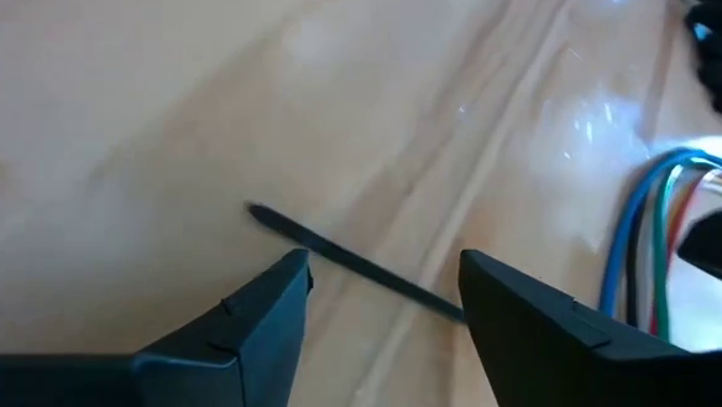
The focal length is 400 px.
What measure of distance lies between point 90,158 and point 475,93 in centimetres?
13.9

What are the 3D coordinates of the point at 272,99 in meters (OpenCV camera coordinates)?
(-0.027, -0.031, 0.120)

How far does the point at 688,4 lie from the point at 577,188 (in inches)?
10.59

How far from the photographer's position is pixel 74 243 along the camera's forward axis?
8.9cm

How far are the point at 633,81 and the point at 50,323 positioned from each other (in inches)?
11.98

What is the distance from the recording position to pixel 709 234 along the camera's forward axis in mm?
158

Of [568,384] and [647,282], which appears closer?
[568,384]

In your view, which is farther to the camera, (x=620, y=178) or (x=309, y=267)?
(x=620, y=178)

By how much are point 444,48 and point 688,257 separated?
13.1 cm

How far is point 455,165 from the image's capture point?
5.95 inches

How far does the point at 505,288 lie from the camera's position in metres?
0.079

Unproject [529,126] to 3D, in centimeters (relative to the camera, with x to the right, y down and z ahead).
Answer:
(7.7, -3.5, 18.0)

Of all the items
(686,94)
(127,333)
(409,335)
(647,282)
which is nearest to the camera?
(127,333)

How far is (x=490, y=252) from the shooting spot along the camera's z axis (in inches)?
5.88

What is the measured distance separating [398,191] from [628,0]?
0.259 meters

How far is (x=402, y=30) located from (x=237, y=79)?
0.072 m

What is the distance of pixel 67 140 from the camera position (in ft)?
0.302

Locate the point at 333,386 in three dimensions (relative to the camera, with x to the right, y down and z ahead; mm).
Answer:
(-8, 50, 109)

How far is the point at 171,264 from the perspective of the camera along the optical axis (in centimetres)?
9.7

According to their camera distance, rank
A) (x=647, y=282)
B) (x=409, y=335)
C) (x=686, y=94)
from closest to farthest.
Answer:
(x=409, y=335) < (x=647, y=282) < (x=686, y=94)

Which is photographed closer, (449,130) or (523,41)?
(449,130)

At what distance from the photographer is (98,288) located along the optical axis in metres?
0.089

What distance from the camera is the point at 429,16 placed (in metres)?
0.164
